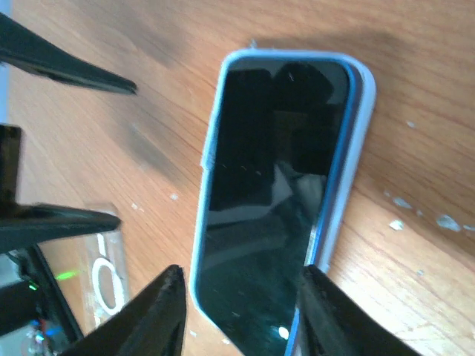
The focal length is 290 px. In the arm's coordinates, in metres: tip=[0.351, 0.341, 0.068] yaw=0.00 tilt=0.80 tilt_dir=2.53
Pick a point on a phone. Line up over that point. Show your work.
Phone: pixel (289, 122)
Going straight down, the gripper lands at: (299, 248)
Gap right in the picture: about -0.003 m
Gap up in the picture: about 0.054 m
Picture right, in the arm's axes = (cos(yaw), sin(yaw)) = (cos(0.00), sin(0.00)) = (1.000, 0.000)
Picture up, in the arm's axes = (-sin(yaw), cos(yaw)) = (0.000, 1.000)
Move = gap right * picture right + gap up * picture up = -0.003 * (1.000, 0.000) + 0.054 * (0.000, 1.000) = (-0.003, 0.054) m
Target = tip + move = (0.351, 0.341) + (-0.003, 0.054) = (0.348, 0.395) m
Length of the move = sqrt((-0.003)^2 + 0.054^2) = 0.054 m
Lined up to begin with (within 0.02 m)? 0.054 >= 0.02, so no
